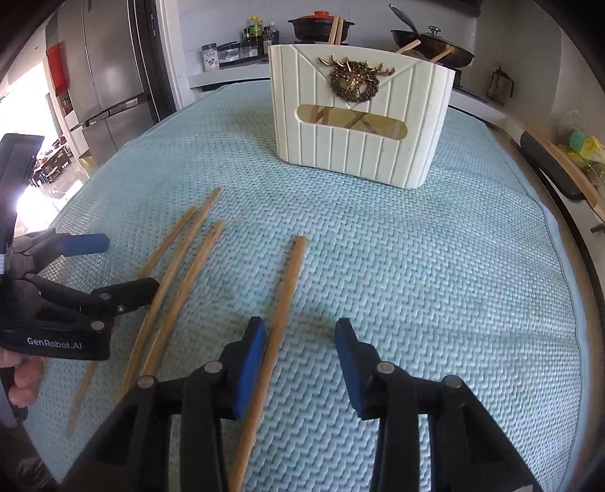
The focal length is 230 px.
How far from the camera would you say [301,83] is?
0.493 feet

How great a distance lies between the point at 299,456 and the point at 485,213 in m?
0.269

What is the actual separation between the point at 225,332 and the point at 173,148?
0.981 feet

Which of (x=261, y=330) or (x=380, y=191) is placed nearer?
(x=261, y=330)

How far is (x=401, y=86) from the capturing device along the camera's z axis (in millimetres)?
124

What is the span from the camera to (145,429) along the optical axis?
0.043 meters

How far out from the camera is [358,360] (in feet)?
0.272

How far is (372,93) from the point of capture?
137mm

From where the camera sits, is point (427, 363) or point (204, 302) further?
point (204, 302)

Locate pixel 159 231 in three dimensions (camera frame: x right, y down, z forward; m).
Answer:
(-0.124, -0.028, 0.180)

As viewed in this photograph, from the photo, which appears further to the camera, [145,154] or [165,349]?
[145,154]

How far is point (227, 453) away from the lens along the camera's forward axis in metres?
0.085

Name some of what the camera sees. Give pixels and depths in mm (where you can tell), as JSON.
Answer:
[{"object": "pan", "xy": [435, 41]}, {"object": "fridge", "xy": [106, 75]}, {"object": "pot", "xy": [321, 27]}, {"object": "holder", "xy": [359, 144], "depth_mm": 181}, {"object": "separate chopstick", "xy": [290, 271], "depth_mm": 147}]

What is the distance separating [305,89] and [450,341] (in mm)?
216

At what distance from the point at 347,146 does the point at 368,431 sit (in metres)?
0.213

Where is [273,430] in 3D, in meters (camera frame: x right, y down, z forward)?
(-0.013, 0.085, 0.094)

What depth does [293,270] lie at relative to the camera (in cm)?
14.8

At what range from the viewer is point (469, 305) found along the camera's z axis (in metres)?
0.130
